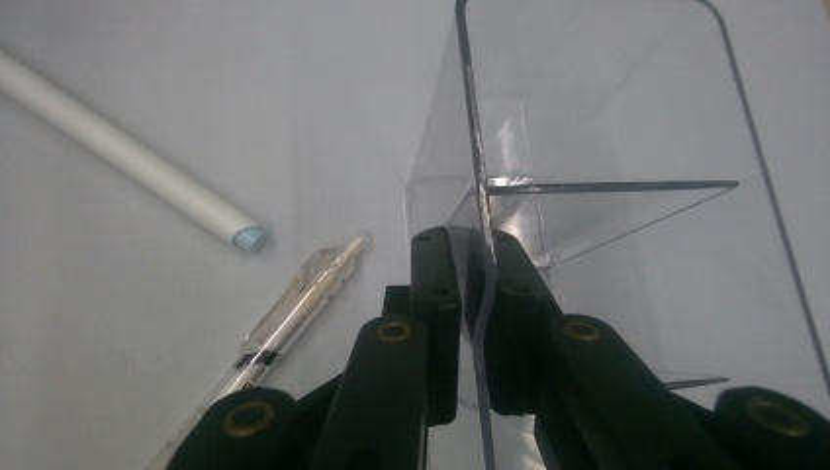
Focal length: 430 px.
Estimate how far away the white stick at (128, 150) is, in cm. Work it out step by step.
Physical size ≈ 1.2 cm
Edge pixels: (118, 167), (135, 141)
Size in pixels = √((135 − 118)² + (167 − 141)²) = 31 px
Distance = focal length × physical size ÷ size in pixels = 430 × 1.2 ÷ 31 = 16.6 cm
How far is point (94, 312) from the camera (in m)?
0.152
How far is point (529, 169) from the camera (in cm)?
19.5
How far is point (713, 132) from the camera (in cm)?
9.7
